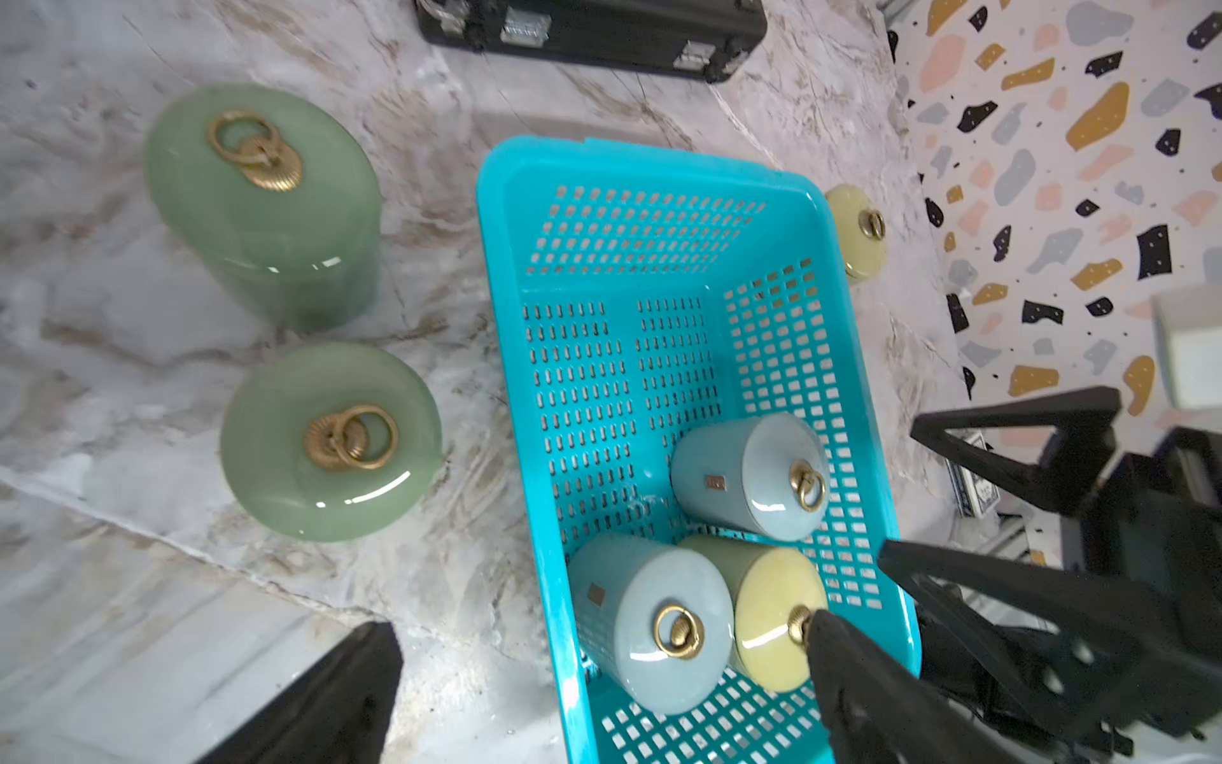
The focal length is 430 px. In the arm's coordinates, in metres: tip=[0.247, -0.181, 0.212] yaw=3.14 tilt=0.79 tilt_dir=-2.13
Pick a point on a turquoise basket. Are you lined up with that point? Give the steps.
Turquoise basket: at (672, 304)
Where the gripper would land if lowered straight down: (453, 536)
Gap right in the picture ≈ 0.168 m
Gap up in the picture ≈ 0.171 m
Picture right, in the arm's axes = (cos(yaw), sin(yaw)) = (cos(3.14), sin(3.14)) = (-1.000, 0.002)
Picture up, in the arm's axes = (-sin(yaw), cos(yaw)) = (-0.002, -1.000)
Move = gap right × picture right + gap up × picture up = 0.168 × (-1.000, 0.002) + 0.171 × (-0.002, -1.000) = (-0.168, -0.171) m
Goal = tip + move = (0.247, -0.181) + (-0.168, -0.171) = (0.079, -0.352) m
Distance to move = √((-0.168)² + (-0.171)²) = 0.240 m
Lined up (within 0.02 m)? 0.240 ≥ 0.02, so no
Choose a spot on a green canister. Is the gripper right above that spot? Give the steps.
Green canister: at (261, 179)
Where the gripper would land if lowered straight down: (453, 536)
Gap right in the picture ≈ -0.096 m
Gap up in the picture ≈ 0.142 m
Picture right, in the arm's axes = (cos(yaw), sin(yaw)) = (cos(3.14), sin(3.14)) = (-1.000, 0.002)
Picture up, in the arm's axes = (-sin(yaw), cos(yaw)) = (-0.002, -1.000)
Move = gap right × picture right + gap up × picture up = -0.096 × (-1.000, 0.002) + 0.142 × (-0.002, -1.000) = (0.096, -0.142) m
Goal = tip + move = (0.247, -0.181) + (0.096, -0.142) = (0.343, -0.323) m
Distance to move = √(0.096² + (-0.142)²) = 0.171 m
Lined up (within 0.02 m)? 0.171 ≥ 0.02, so no
